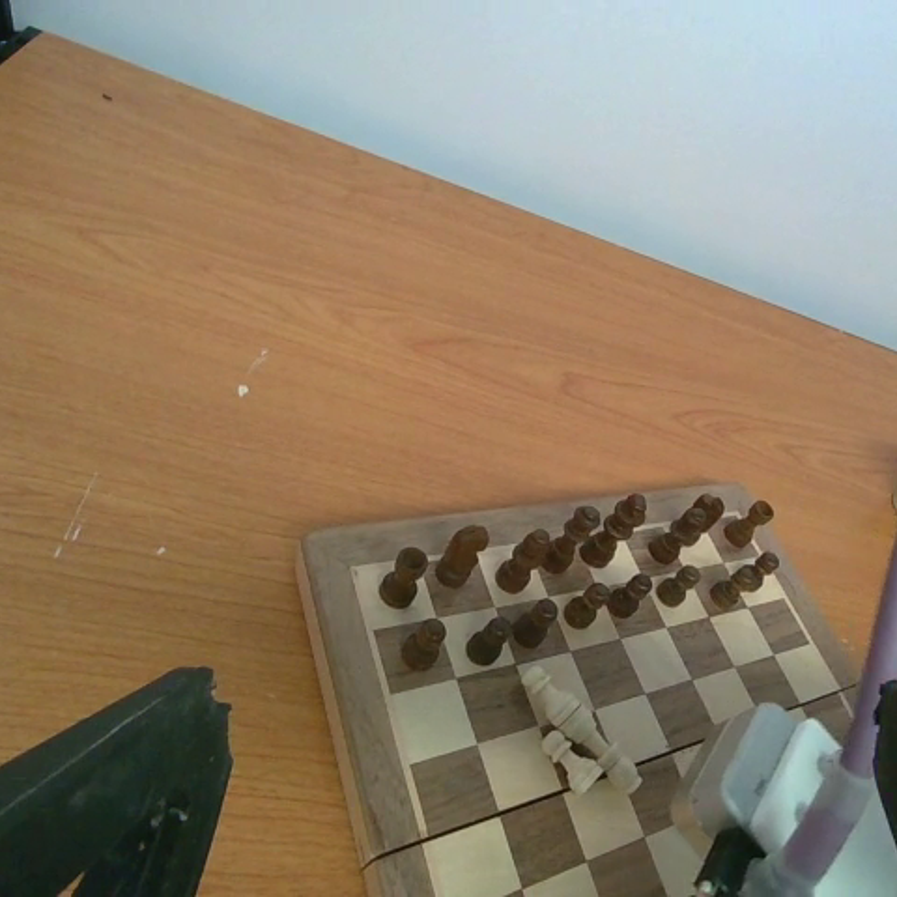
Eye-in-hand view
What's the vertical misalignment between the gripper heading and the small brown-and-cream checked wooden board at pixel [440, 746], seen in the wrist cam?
down: 16.9 cm
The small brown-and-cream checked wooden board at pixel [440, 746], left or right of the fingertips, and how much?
left: 4.7 cm
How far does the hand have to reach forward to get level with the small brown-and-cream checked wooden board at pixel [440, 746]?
15.3 cm
